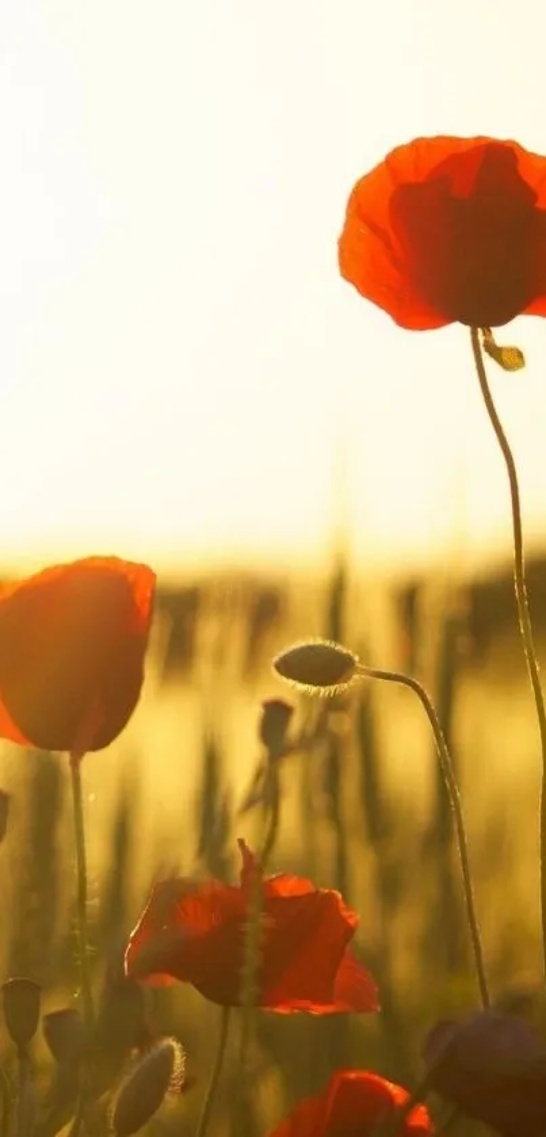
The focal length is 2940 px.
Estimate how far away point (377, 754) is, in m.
0.929
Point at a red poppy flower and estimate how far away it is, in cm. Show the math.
Position in the image: (286, 942)
Edges: (140, 923), (370, 977)
Apparent span = √((370 - 140)² + (977 - 923)²) = 236 px
Physical span ≈ 5.4 cm
Distance from the camera = focal length × physical span / apparent span = 2940 × 5.4 / 236 = 67.3 cm
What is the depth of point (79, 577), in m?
0.684
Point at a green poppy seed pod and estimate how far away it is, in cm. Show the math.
Position in the image: (317, 667)
Edges: (274, 662), (357, 671)
Apparent span = √((357 - 274)² + (671 - 662)²) = 83 px
Physical span ≈ 2.0 cm
Distance from the camera = focal length × physical span / apparent span = 2940 × 2.0 / 83 = 70.8 cm
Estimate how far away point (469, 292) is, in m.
0.782
